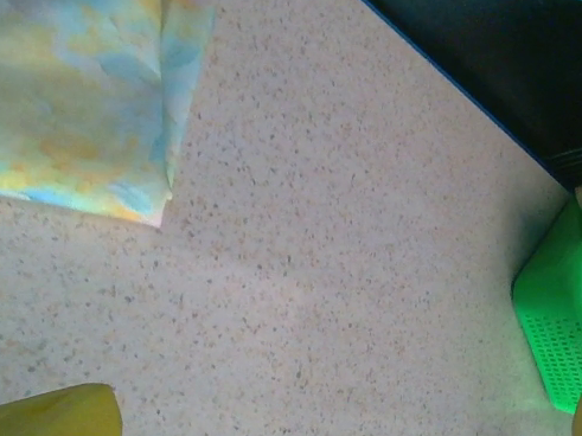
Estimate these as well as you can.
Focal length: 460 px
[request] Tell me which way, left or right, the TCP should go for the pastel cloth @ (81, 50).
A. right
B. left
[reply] B
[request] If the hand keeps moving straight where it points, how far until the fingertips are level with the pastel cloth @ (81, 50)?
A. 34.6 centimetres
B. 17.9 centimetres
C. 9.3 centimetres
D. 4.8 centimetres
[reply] B
